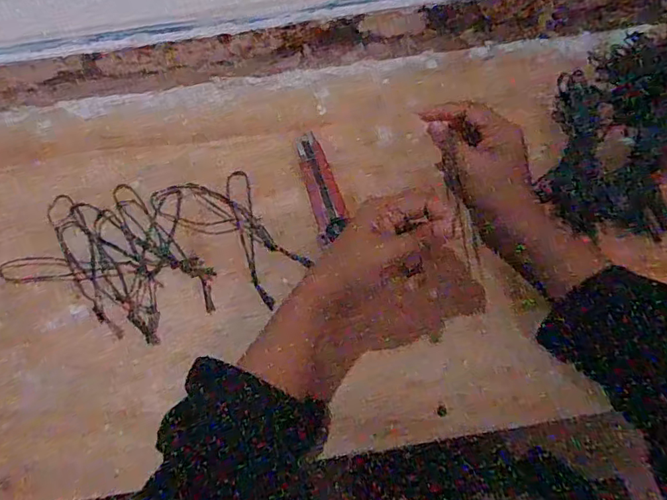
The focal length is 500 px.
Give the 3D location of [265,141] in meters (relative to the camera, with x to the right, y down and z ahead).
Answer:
(-0.068, -0.109, 0.485)

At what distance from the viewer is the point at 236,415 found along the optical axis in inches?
15.00

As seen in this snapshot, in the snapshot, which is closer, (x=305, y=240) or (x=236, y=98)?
(x=305, y=240)

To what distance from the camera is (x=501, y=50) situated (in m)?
0.527

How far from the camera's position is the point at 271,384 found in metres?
0.397

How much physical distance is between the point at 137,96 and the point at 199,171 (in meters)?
0.121

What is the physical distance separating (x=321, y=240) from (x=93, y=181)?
0.225m

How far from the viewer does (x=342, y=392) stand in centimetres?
40.8

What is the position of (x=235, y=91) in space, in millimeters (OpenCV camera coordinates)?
(-104, -167, 508)

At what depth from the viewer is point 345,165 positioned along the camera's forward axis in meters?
0.477

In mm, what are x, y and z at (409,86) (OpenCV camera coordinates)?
(79, -172, 509)

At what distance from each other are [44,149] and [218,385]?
0.298 meters

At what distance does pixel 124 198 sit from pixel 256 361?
0.651ft

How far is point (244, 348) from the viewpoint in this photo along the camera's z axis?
406 millimetres

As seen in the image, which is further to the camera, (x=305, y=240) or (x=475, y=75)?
(x=475, y=75)

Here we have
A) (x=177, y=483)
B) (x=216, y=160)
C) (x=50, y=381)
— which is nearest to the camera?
(x=177, y=483)

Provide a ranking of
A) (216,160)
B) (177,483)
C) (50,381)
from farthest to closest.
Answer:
(216,160), (50,381), (177,483)

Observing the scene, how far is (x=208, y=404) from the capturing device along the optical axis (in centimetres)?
38.5

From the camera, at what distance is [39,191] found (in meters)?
0.462

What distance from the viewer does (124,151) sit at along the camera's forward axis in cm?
47.9

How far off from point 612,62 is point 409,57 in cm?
20.5

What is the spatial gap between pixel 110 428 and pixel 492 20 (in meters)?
0.525
